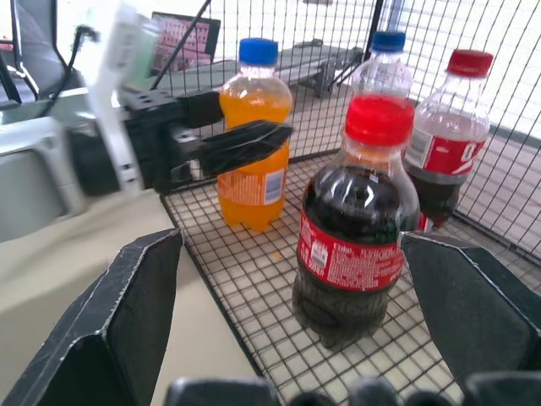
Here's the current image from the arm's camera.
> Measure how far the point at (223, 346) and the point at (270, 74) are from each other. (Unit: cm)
about 20.2 centimetres
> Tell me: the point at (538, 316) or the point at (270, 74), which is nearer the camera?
the point at (538, 316)
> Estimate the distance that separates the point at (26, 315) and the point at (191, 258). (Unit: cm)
about 12.3 centimetres
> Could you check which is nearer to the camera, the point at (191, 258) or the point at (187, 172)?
the point at (187, 172)
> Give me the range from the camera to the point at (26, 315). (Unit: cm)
about 23.6 centimetres
